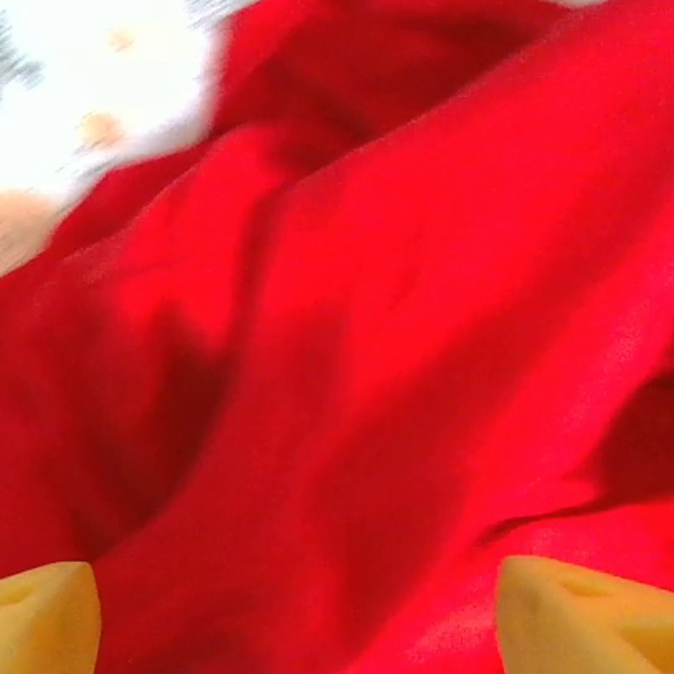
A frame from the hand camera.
### Tell me if the red cloth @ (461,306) is further right than the fingers.
[A] Yes [B] No
[A] Yes

### Quick one: depth of the red cloth?
[A] 47.0 cm [B] 13.8 cm [C] 25.5 cm
[B] 13.8 cm

